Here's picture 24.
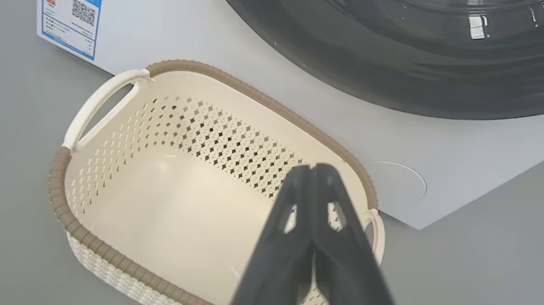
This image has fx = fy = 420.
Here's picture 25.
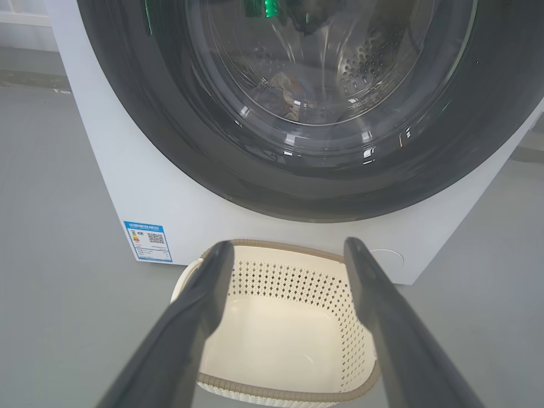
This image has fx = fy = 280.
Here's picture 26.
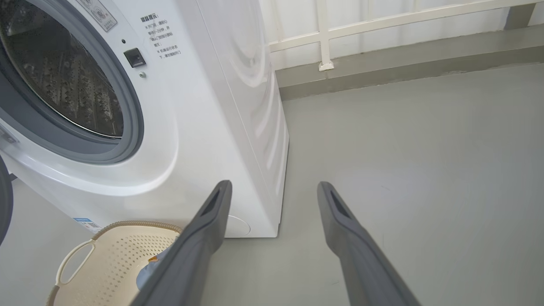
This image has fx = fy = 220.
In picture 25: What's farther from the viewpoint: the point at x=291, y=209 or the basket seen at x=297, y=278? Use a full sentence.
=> Depth comparison of the point at x=291, y=209 and the basket seen at x=297, y=278: the farther is the basket seen at x=297, y=278.
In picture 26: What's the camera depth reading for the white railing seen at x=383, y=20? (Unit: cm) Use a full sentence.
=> The white railing seen at x=383, y=20 appears at a camera distance of 94.0 cm.
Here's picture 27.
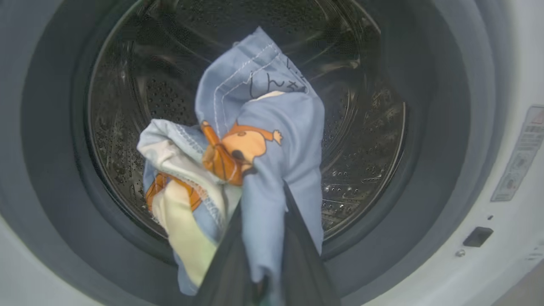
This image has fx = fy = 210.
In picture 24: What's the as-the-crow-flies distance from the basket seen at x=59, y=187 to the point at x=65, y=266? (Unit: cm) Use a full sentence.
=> Going straight from the basket seen at x=59, y=187 to the point at x=65, y=266 covers 14.4 cm.
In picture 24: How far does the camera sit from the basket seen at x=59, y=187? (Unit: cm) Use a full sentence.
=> In camera coordinates, the basket seen at x=59, y=187 has a depth of 33.8 cm.
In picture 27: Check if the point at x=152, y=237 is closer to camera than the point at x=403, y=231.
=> No.
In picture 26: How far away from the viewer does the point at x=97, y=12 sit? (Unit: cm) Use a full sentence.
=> The point at x=97, y=12 has a depth from the camera of 24.2 cm.
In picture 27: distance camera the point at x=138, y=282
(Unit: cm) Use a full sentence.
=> The point at x=138, y=282 lies at roughly 18.3 cm from the camera.
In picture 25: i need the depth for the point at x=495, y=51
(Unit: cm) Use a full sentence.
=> The point at x=495, y=51 has a depth from the camera of 24.7 cm.
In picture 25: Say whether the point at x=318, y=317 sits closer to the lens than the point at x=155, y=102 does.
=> No.
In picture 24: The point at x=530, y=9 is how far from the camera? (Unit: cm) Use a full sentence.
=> The point at x=530, y=9 is at a depth of 30.5 cm.
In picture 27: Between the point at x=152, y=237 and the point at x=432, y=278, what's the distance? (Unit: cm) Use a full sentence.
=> A string stretched from the point at x=152, y=237 to the point at x=432, y=278 would measure 29.2 cm.
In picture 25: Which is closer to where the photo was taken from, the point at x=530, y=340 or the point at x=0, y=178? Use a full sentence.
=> Depth-wise, of the point at x=530, y=340 and the point at x=0, y=178, the nearer is the point at x=530, y=340.
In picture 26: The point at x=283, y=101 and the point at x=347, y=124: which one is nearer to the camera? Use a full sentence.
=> When the point at x=283, y=101 and the point at x=347, y=124 are compared by distance to the camera, the closer is the point at x=347, y=124.
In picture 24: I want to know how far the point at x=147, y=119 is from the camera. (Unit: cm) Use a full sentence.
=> The distance between the lens and the point at x=147, y=119 is 48.1 cm.
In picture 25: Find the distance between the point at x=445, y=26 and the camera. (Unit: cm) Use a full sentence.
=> The picture puts the point at x=445, y=26 at a depth of 27.5 cm.
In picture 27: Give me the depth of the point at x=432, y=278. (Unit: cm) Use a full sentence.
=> The camera is separated from the point at x=432, y=278 by 18.3 cm.
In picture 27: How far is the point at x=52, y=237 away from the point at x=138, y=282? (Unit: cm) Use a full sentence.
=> The point at x=138, y=282 lies at a distance from the point at x=52, y=237 of about 8.8 cm.
